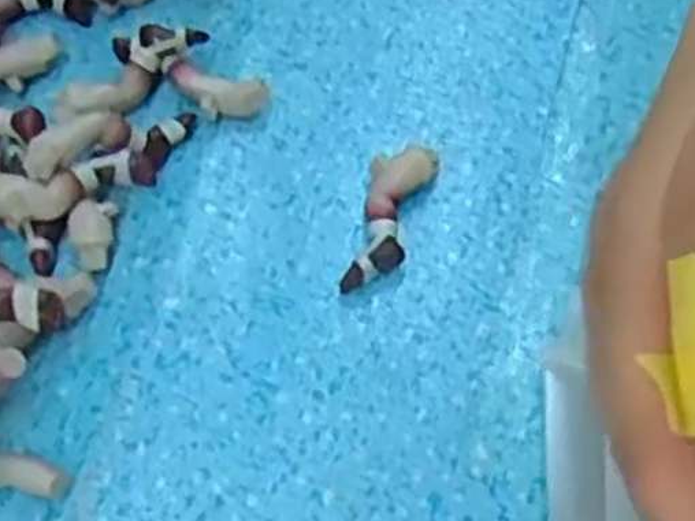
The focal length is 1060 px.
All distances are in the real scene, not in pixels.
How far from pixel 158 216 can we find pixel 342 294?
4.3 centimetres

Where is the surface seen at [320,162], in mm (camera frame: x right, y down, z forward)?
(-6, -22, 236)

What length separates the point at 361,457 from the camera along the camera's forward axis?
0.679ft

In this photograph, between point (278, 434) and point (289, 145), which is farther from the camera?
point (289, 145)

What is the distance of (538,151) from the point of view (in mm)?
237

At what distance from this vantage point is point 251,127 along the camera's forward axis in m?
0.239

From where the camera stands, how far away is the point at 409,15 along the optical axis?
25.4cm

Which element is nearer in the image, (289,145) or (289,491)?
(289,491)

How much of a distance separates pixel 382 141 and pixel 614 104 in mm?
55

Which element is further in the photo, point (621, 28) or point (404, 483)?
point (621, 28)

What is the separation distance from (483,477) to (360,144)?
0.259 feet

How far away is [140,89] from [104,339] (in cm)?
5.8

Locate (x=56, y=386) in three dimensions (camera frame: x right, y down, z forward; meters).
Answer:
(-0.057, 0.025, 0.213)

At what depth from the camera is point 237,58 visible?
0.248 m

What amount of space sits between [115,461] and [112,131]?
0.223 ft

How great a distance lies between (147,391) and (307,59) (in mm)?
87

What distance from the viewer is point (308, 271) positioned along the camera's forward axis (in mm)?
224

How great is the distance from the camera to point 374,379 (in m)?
0.214

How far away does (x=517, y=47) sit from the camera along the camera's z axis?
25.0 cm

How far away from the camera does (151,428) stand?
0.208 metres

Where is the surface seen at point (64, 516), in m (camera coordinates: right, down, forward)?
(-0.052, 0.047, 0.200)
